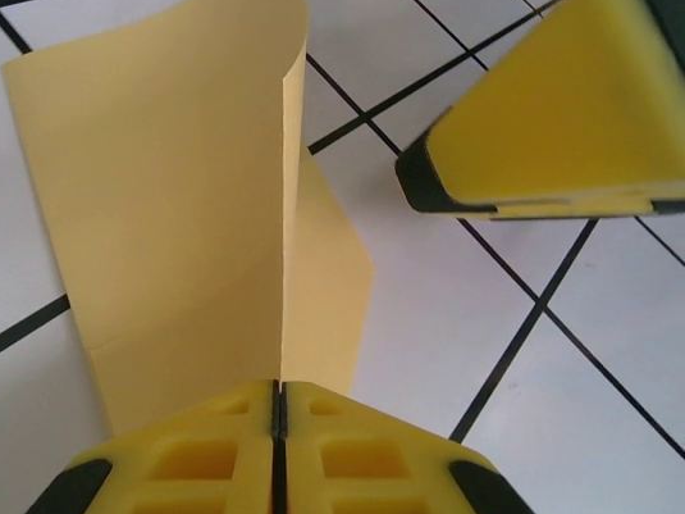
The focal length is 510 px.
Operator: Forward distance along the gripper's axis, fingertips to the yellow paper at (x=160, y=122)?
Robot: 9.5 centimeters.
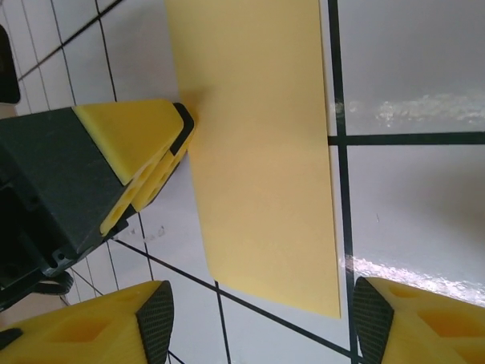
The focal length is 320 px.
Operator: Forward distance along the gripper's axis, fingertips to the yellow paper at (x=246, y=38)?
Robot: 9.1 centimeters.
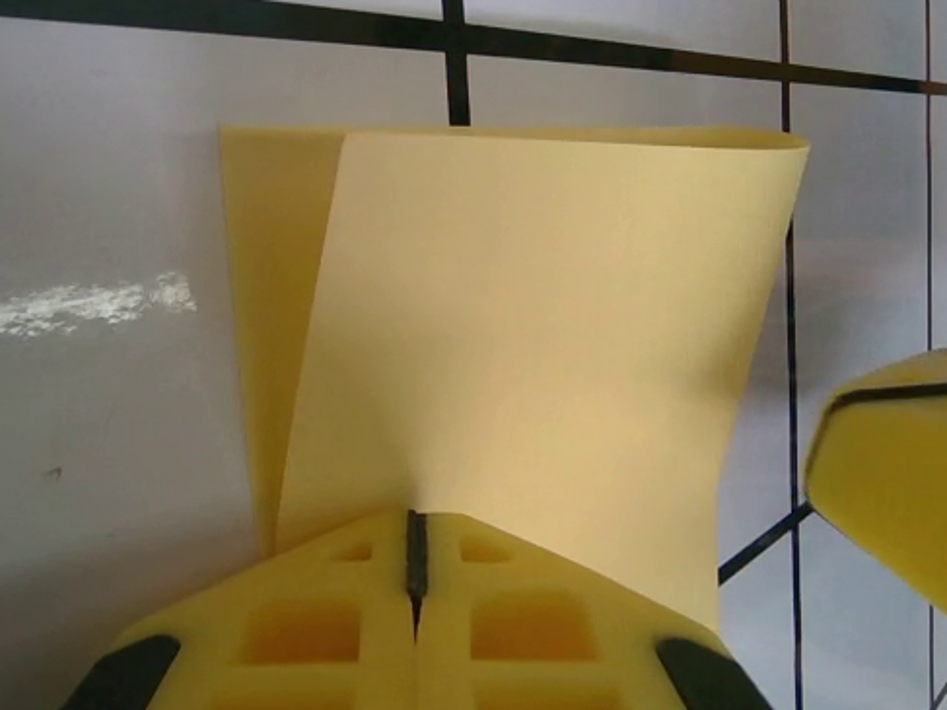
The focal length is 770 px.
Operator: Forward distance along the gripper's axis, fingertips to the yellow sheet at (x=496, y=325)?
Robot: 1.7 centimeters.
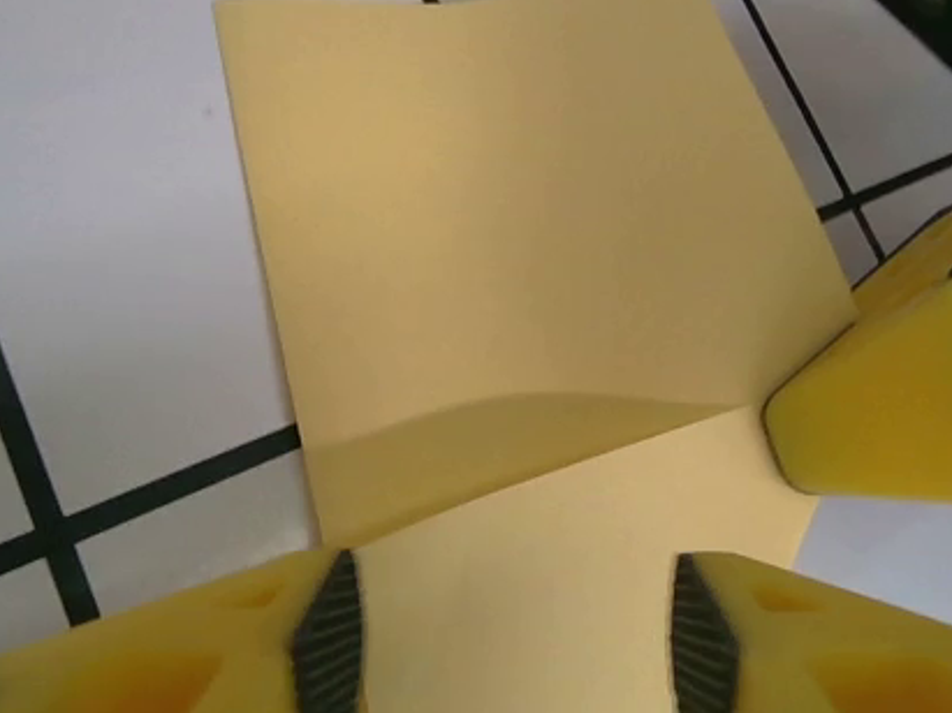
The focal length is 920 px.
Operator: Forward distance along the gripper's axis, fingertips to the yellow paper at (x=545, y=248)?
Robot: 9.7 centimeters.
